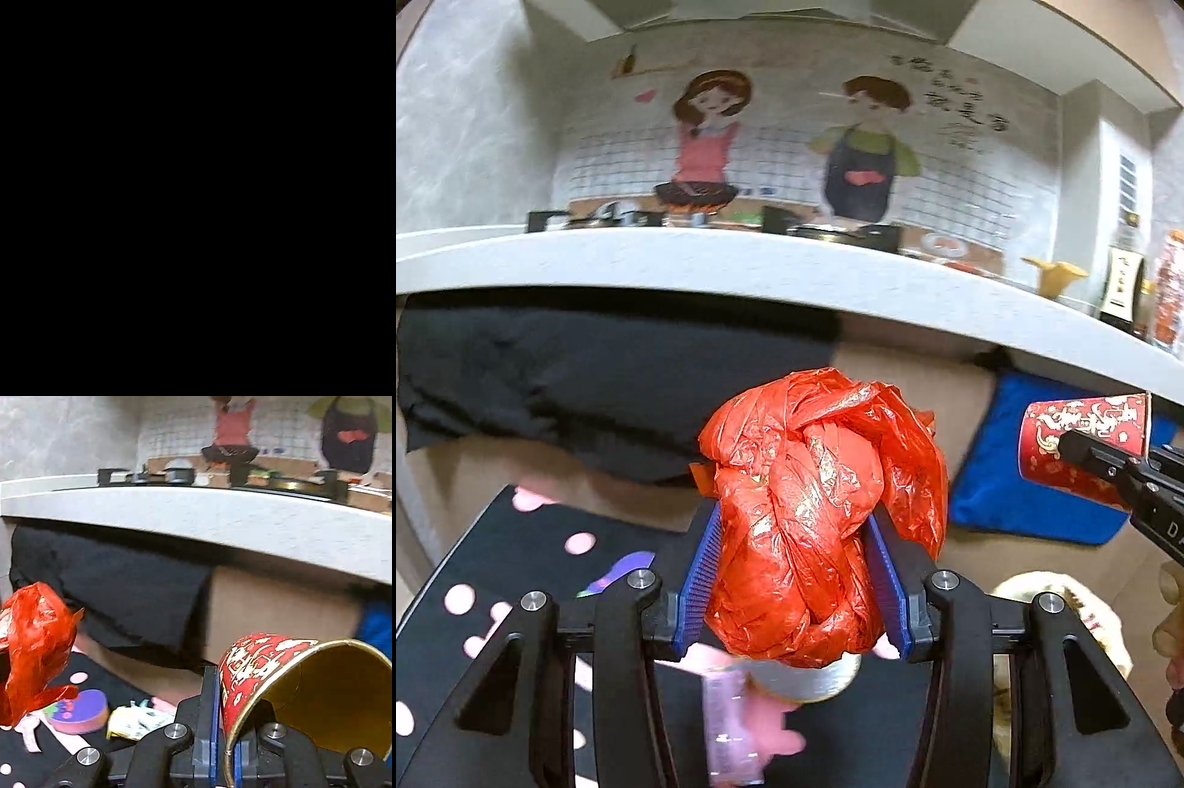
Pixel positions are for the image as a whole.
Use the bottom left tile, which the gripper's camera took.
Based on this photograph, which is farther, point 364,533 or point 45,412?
point 45,412

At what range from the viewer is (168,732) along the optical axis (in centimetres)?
7.9

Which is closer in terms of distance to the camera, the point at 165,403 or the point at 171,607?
the point at 171,607

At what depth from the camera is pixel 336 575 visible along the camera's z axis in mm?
241

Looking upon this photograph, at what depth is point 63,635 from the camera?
0.518 ft

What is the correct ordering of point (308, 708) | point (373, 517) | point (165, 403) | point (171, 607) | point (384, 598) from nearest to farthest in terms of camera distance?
point (308, 708) → point (373, 517) → point (384, 598) → point (171, 607) → point (165, 403)

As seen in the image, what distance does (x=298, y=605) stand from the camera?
10.46 inches

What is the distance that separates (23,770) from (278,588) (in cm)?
42.4

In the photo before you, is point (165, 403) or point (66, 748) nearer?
point (66, 748)

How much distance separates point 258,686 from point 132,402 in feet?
4.08

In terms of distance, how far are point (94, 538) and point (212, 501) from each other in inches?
9.49

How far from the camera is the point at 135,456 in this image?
1.10 metres

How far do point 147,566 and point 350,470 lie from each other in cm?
64.0

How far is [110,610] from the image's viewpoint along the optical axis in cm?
38.0

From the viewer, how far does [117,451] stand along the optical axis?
1.01 metres

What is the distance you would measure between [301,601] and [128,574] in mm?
222

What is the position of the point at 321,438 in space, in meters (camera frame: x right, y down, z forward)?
(0.345, -0.445, 0.666)

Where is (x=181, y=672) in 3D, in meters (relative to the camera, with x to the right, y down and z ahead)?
(-0.023, 0.117, 0.399)

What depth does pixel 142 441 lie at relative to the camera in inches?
41.75

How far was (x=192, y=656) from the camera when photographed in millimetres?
354

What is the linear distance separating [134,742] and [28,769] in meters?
0.17

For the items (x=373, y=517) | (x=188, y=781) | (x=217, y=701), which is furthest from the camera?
(x=373, y=517)

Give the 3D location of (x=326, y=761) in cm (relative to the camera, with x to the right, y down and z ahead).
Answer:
(3.7, 5.0, 6.6)
